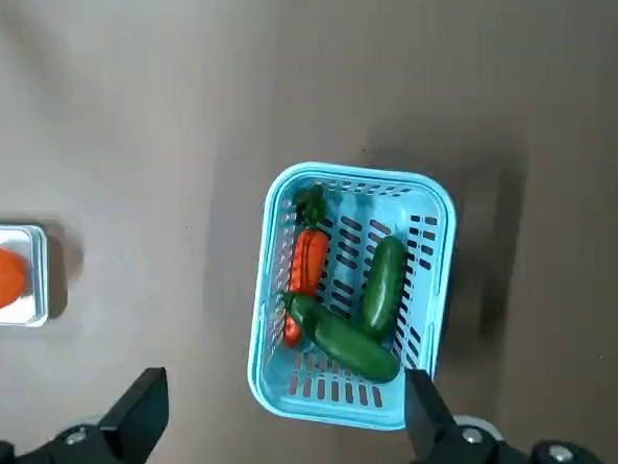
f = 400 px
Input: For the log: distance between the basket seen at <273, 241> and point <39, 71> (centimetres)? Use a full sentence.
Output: From the basket seen at <273, 241> to point <39, 71> it is 45.7 centimetres.
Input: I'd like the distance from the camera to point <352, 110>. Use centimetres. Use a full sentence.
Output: Relative to the camera, point <352, 110> sits at a depth of 56.3 centimetres.
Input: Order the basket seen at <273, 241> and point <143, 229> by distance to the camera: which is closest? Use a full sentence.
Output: In the comparison between the basket seen at <273, 241> and point <143, 229>, the closer to the camera is the basket seen at <273, 241>.
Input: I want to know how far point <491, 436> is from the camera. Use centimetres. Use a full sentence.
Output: The z-distance from the camera to point <491, 436> is 9.7 centimetres.
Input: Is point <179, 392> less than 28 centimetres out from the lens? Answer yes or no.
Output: No
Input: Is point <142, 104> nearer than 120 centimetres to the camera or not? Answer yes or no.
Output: Yes
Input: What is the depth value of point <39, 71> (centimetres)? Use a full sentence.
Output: From where the picture was taken, point <39, 71> is about 58.4 centimetres away.
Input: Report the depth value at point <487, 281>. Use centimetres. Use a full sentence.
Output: The z-distance from the camera to point <487, 281> is 56.7 centimetres.
